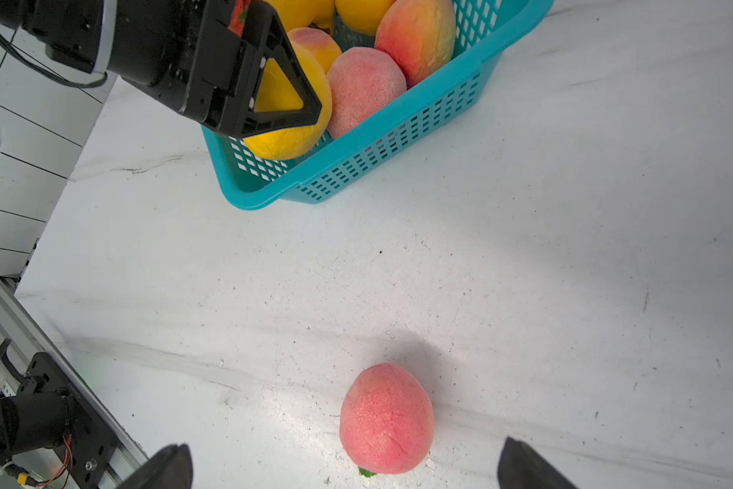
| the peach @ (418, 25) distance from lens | 27 cm |
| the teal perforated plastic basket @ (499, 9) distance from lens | 24 cm |
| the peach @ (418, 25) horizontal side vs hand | right |
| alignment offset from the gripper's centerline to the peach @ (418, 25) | 6 cm to the right and 14 cm up |
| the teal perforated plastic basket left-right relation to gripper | right |
